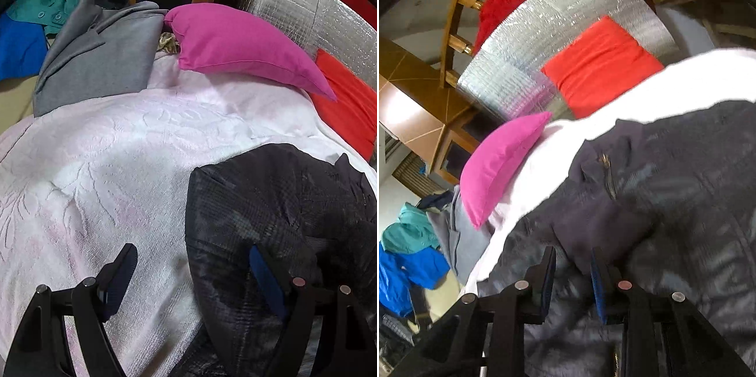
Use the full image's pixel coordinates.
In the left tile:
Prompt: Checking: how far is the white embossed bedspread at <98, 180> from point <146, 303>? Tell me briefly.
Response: The distance from the white embossed bedspread at <98, 180> to point <146, 303> is 139 millimeters.

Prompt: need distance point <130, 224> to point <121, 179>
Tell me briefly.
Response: Between point <130, 224> and point <121, 179>, the distance is 56 millimeters.

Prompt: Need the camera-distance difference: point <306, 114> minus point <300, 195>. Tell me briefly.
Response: With point <300, 195> set to zero depth, point <306, 114> sits at 165 millimeters.

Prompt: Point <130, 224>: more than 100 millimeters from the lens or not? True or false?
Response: true

